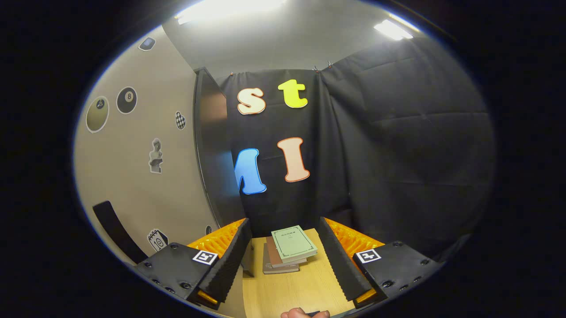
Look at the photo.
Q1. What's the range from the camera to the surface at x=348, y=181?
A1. 0.818m

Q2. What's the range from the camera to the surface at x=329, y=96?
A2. 0.880m

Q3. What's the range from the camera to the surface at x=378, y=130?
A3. 0.604m

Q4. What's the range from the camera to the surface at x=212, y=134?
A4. 0.406m

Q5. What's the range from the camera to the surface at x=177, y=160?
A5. 0.226m

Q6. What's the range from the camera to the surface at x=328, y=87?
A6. 0.874m

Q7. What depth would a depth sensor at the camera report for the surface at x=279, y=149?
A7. 0.877m

